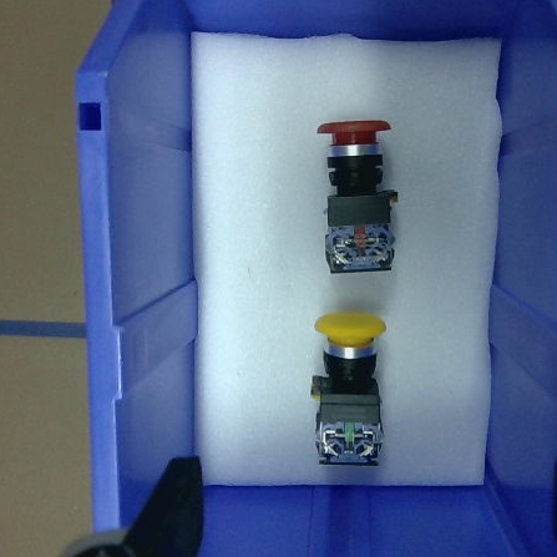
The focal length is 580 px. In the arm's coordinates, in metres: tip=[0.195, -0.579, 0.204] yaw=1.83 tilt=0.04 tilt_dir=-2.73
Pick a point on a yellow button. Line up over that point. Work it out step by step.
Yellow button: at (348, 329)
Where the gripper would land: (366, 350)
Offset right in the image ≈ -0.010 m
Offset up in the image ≈ 0.011 m
Image right, in the arm's axes = (cos(yaw), sin(yaw)) = (cos(1.83), sin(1.83)) = (-0.256, 0.967)
Image up, in the arm's axes = (-sin(yaw), cos(yaw)) = (-0.967, -0.256)
Move = offset right × image right + offset up × image up = -0.010 × (-0.256, 0.967) + 0.011 × (-0.967, -0.256) = (-0.008, -0.012) m
Goal = tip + move = (0.195, -0.579) + (-0.008, -0.012) = (0.187, -0.591) m
Length of the move = √((-0.008)² + (-0.012)²) = 0.014 m
Lined up before moving (within 0.02 m)? 0.014 < 0.02, so yes
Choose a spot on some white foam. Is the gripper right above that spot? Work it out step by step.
White foam: at (264, 90)
Where the gripper would land: (366, 350)
Offset right in the image ≈ -0.053 m
Offset up in the image ≈ 0.141 m
Image right, in the arm's axes = (cos(yaw), sin(yaw)) = (cos(1.83), sin(1.83)) = (-0.256, 0.967)
Image up, in the arm's axes = (-sin(yaw), cos(yaw)) = (-0.967, -0.256)
Move = offset right × image right + offset up × image up = -0.053 × (-0.256, 0.967) + 0.141 × (-0.967, -0.256) = (-0.123, -0.087) m
Goal = tip + move = (0.195, -0.579) + (-0.123, -0.087) = (0.072, -0.666) m
Length of the move = √((-0.123)² + (-0.087)²) = 0.151 m
Lined up (within 0.02 m)? 0.151 ≥ 0.02, so no
